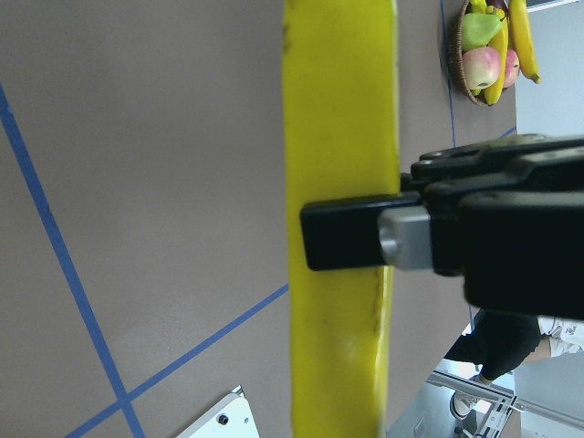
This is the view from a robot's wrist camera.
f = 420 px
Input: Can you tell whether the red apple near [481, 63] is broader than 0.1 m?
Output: no
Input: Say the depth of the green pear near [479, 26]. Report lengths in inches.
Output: about 32.2 in
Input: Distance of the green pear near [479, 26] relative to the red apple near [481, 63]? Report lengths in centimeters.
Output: about 6.9 cm
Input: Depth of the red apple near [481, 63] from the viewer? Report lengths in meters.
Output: about 0.827 m
